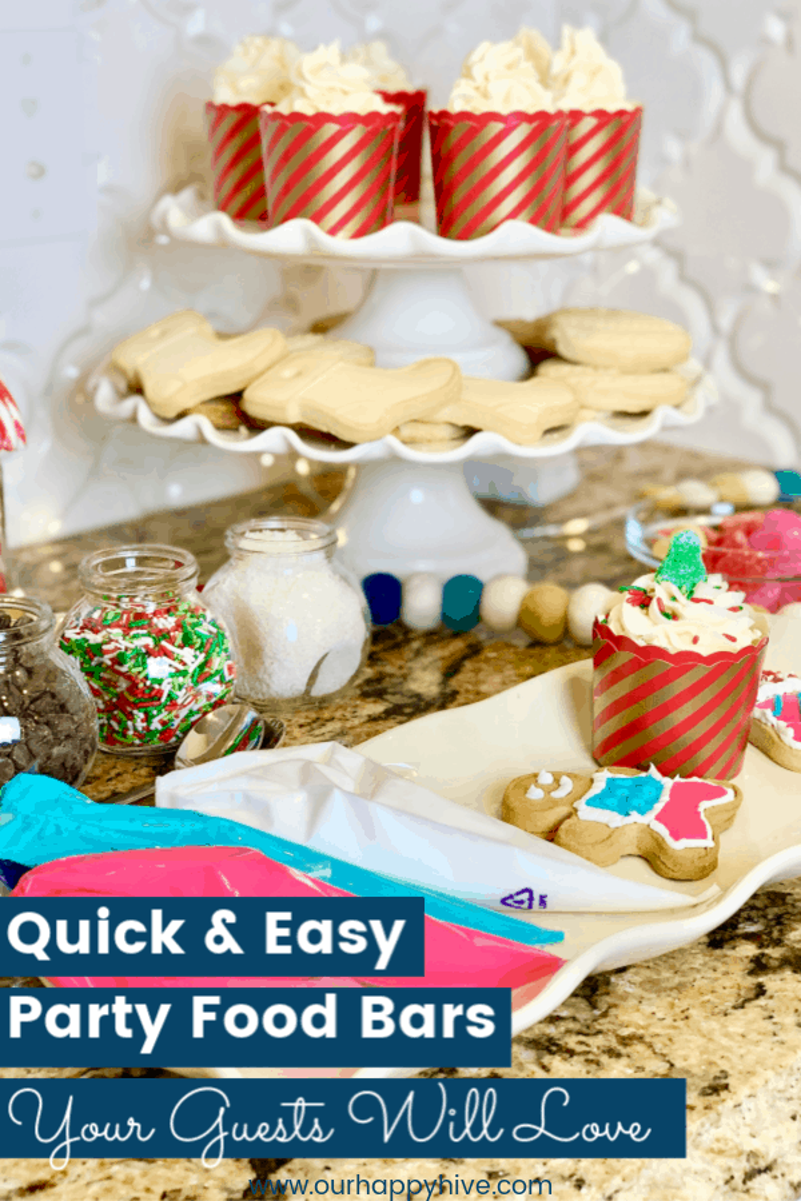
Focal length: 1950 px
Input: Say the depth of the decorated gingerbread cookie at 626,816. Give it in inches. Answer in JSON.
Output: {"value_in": 28.7}
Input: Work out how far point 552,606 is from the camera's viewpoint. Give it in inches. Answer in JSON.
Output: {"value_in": 36.9}
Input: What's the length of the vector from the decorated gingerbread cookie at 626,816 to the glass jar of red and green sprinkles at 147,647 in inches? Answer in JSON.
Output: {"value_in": 8.2}
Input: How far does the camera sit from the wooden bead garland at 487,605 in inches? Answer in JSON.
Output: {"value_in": 37.6}
